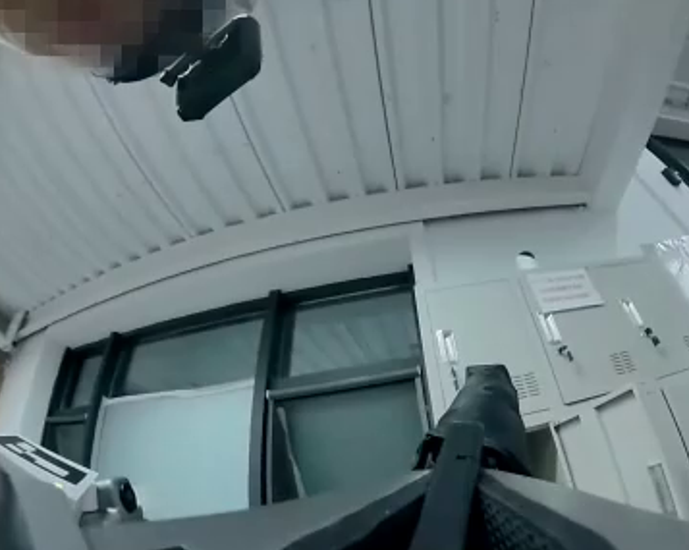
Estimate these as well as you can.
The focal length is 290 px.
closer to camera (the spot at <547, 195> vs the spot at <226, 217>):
The spot at <547, 195>.
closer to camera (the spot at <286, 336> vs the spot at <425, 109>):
The spot at <425, 109>.
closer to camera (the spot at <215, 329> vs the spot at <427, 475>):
The spot at <427, 475>.
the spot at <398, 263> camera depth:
6.1 ft.
